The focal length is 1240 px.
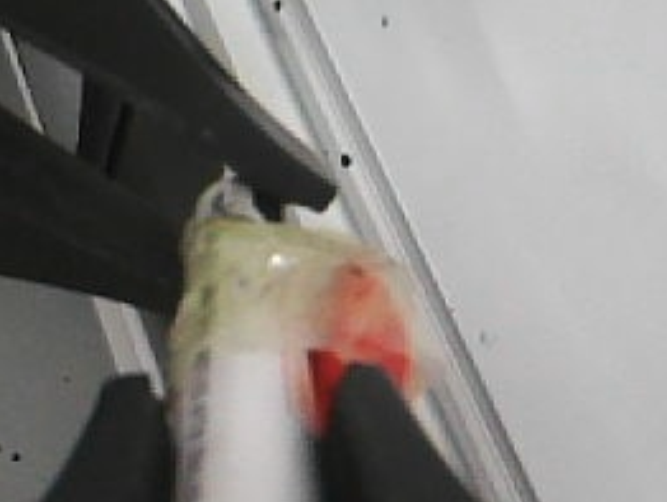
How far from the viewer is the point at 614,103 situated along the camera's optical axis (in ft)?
0.706

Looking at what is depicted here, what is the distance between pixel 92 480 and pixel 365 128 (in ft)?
0.737

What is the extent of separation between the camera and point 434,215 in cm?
28.9

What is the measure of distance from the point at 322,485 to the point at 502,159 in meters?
0.164

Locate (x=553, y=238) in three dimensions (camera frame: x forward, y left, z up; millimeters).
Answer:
(245, -42, 3)

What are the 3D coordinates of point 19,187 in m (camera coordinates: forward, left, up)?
(0.170, 0.043, 0.009)

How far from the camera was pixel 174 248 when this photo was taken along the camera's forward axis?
0.187 m

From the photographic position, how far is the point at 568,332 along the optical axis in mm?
251

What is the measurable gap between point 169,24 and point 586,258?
0.338 feet

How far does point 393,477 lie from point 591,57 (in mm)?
140

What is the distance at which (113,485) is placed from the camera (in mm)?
91

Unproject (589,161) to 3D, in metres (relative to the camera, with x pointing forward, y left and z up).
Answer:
(0.227, -0.046, 0.016)

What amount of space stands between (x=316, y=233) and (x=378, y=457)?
53mm

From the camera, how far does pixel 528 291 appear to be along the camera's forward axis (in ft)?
0.855

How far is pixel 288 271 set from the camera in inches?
5.31

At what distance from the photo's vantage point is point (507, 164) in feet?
0.831

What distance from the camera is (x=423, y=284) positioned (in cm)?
30.5
